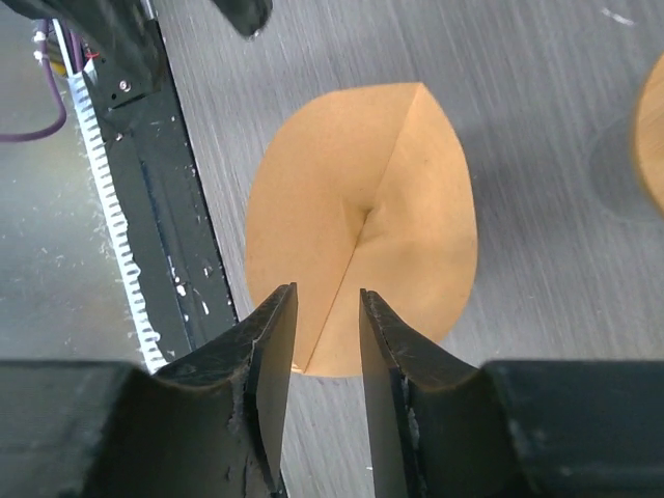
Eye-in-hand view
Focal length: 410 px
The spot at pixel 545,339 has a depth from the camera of 0.325 m.
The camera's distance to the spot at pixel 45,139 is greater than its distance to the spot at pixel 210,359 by 0.386 m.
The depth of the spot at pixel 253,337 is 0.095 m.
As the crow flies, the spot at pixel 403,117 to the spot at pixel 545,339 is 0.251 m.
